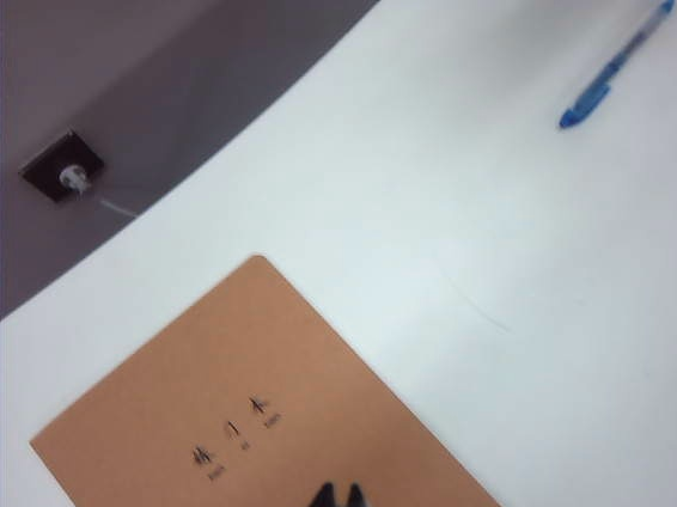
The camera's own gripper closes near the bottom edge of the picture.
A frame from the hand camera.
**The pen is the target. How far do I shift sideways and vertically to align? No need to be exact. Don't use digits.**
Right sixteen centimetres, up one centimetre.

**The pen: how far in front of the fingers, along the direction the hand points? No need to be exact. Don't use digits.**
Thirty-seven centimetres.

